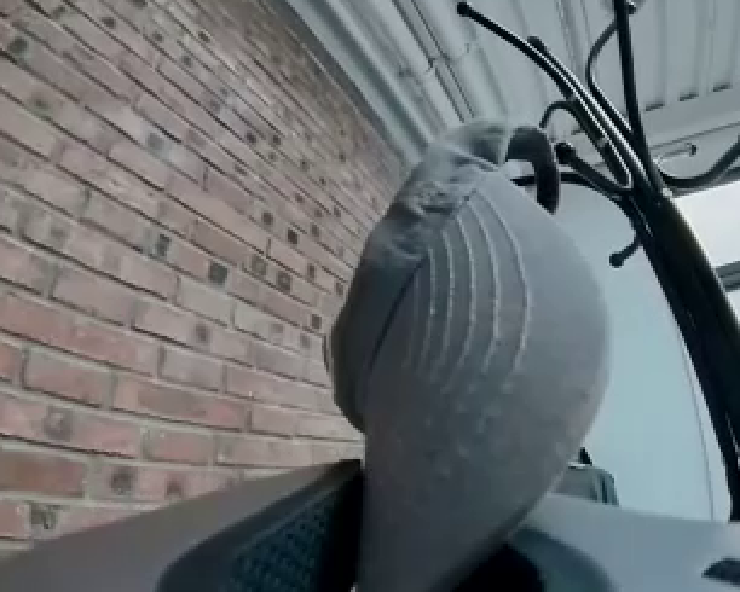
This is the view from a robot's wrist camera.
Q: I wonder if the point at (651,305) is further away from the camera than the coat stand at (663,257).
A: yes
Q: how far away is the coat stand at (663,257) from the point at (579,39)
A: 1.92 m
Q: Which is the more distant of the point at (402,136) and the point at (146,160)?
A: the point at (402,136)
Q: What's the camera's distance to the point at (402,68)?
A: 1.33 m
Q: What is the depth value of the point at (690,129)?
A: 1.68 m
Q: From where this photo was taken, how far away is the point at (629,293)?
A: 1.66 m
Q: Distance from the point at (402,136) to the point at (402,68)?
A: 0.37 m
